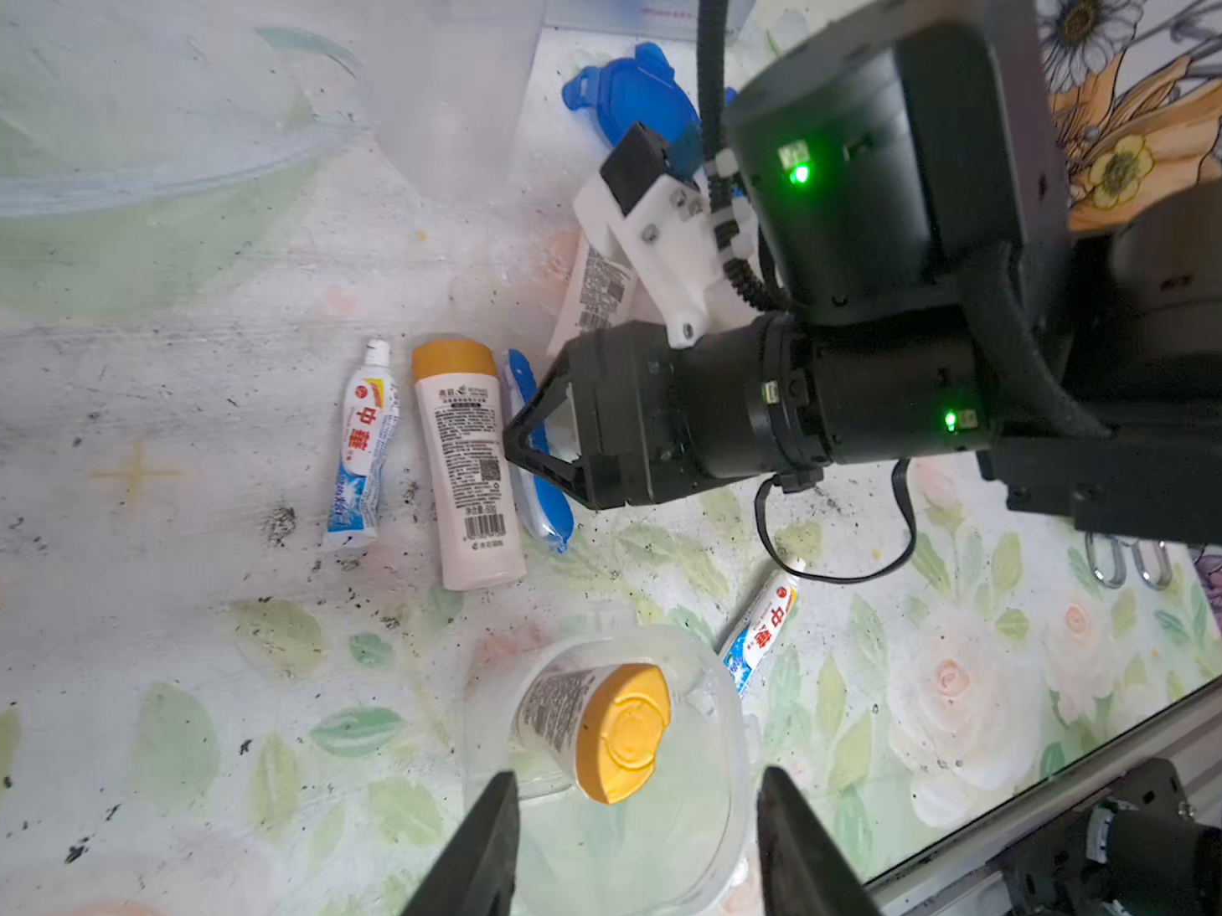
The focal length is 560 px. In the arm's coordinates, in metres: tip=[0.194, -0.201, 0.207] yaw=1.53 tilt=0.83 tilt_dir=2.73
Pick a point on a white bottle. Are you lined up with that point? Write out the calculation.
White bottle: pixel (608, 732)
Where the gripper would land if it went straight down: (495, 715)
Gap right in the picture ≈ 0.020 m
Gap up in the picture ≈ 0.003 m
Picture right, in the arm's axes = (cos(yaw), sin(yaw)) = (cos(1.53), sin(1.53)) = (0.041, 0.999)
Picture up, in the arm's axes = (-sin(yaw), cos(yaw)) = (-0.999, 0.041)
Move = gap right × picture right + gap up × picture up = 0.020 × (0.041, 0.999) + 0.003 × (-0.999, 0.041) = (-0.002, 0.020) m
Goal = tip + move = (0.194, -0.201) + (-0.002, 0.020) = (0.192, -0.181) m
Distance to move = √((-0.002)² + 0.020²) = 0.02010 m
Lined up (within 0.02 m)? 0.02010 ≥ 0.02, so no
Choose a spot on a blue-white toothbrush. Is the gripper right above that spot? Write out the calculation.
Blue-white toothbrush: pixel (550, 515)
Where the gripper would land if it went straight down: (495, 715)
Gap right in the picture ≈ 0.020 m
Gap up in the picture ≈ 0.092 m
Picture right, in the arm's axes = (cos(yaw), sin(yaw)) = (cos(1.53), sin(1.53)) = (0.041, 0.999)
Picture up, in the arm's axes = (-sin(yaw), cos(yaw)) = (-0.999, 0.041)
Move = gap right × picture right + gap up × picture up = 0.020 × (0.041, 0.999) + 0.092 × (-0.999, 0.041) = (-0.091, 0.024) m
Goal = tip + move = (0.194, -0.201) + (-0.091, 0.024) = (0.103, -0.177) m
Distance to move = √((-0.091)² + 0.024²) = 0.094 m
Lined up (within 0.02 m)? 0.094 ≥ 0.02, so no
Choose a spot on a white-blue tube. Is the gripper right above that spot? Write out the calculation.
White-blue tube: pixel (763, 630)
Where the gripper would land if it went straight down: (495, 715)
Gap right in the picture ≈ 0.147 m
Gap up in the picture ≈ 0.039 m
Picture right, in the arm's axes = (cos(yaw), sin(yaw)) = (cos(1.53), sin(1.53)) = (0.041, 0.999)
Picture up, in the arm's axes = (-sin(yaw), cos(yaw)) = (-0.999, 0.041)
Move = gap right × picture right + gap up × picture up = 0.147 × (0.041, 0.999) + 0.039 × (-0.999, 0.041) = (-0.033, 0.148) m
Goal = tip + move = (0.194, -0.201) + (-0.033, 0.148) = (0.161, -0.053) m
Distance to move = √((-0.033)² + 0.148²) = 0.152 m
Lined up (within 0.02 m)? 0.152 ≥ 0.02, so no
